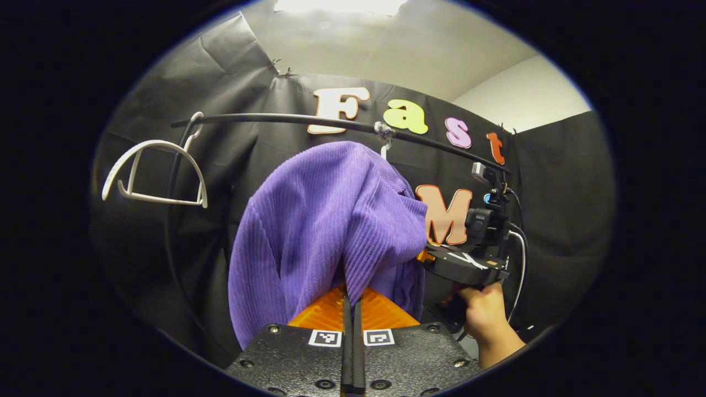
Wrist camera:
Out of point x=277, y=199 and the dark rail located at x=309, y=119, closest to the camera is point x=277, y=199.
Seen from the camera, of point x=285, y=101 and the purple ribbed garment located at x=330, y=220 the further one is point x=285, y=101.
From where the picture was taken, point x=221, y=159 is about 43 centimetres away.
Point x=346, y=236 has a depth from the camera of 12 centimetres.
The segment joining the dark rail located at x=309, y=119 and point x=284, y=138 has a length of 43 centimetres.
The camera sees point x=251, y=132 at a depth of 54 centimetres.
